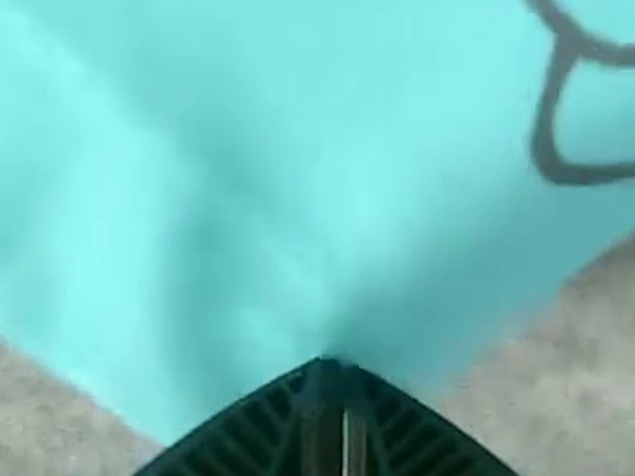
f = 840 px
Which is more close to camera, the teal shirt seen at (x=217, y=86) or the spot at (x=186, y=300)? The teal shirt seen at (x=217, y=86).
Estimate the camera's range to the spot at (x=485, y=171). 13.2 centimetres.
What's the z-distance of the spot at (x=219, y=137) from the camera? 13.6 centimetres.
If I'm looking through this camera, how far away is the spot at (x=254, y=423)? 11.5 centimetres.
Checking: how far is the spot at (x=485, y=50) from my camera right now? 12.5 centimetres.
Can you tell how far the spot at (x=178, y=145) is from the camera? 13.9 centimetres.
